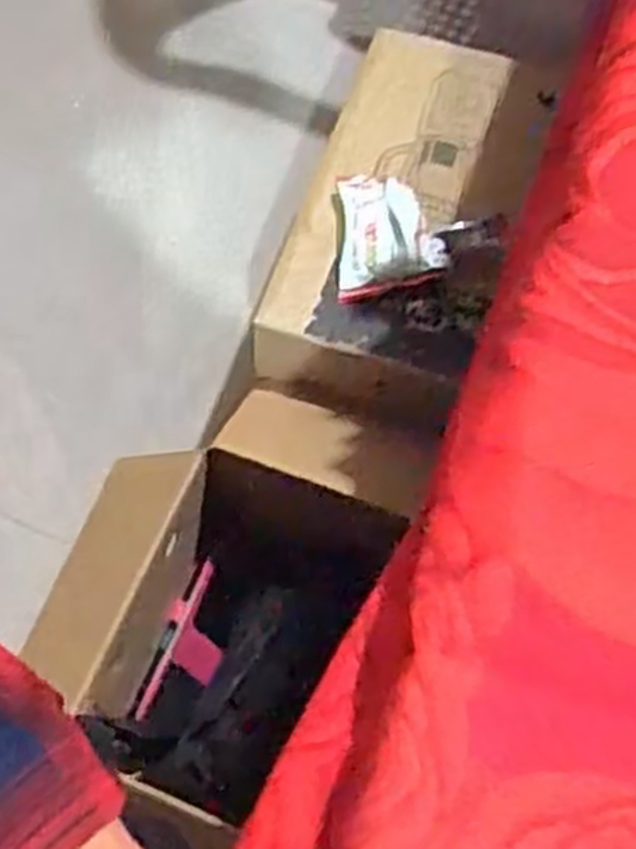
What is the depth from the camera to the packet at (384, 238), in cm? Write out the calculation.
Edges: (359, 175), (359, 300)
True size across the line of sight ≈ 9.6 cm
Size in the image = 300 − 175 = 125 px
Focal length ≈ 1040 px
Depth = focal length × true size / size in the image = 1040 × 9.6 / 125 = 79.9 cm
